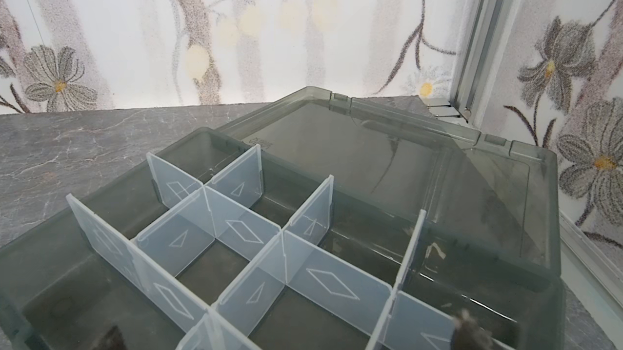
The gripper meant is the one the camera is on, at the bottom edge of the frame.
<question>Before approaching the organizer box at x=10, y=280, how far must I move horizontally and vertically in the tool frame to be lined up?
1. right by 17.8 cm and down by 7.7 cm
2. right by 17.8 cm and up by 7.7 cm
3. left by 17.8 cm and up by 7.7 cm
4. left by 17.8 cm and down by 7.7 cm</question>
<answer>4</answer>
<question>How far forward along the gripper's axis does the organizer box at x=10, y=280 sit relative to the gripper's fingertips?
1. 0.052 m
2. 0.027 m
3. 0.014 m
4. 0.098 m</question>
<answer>4</answer>
